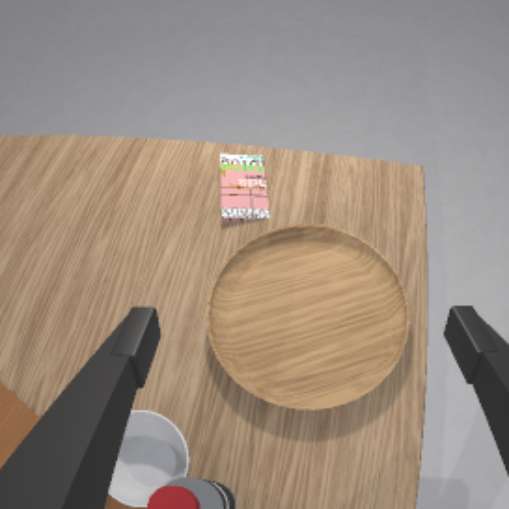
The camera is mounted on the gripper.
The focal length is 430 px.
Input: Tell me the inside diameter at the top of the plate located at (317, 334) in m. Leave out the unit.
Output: 0.196
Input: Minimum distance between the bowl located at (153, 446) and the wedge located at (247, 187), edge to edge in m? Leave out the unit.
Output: 0.236
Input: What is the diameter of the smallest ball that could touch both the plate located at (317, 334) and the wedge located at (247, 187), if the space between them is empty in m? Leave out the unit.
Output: 0.035
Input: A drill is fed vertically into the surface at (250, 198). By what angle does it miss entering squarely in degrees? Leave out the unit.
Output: 12
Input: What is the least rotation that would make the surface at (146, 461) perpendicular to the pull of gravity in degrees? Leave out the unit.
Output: 0
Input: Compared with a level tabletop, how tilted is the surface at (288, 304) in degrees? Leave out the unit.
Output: 0
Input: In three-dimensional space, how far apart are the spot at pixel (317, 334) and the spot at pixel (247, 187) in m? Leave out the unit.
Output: 0.207
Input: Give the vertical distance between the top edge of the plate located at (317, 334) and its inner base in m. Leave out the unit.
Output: 0.016
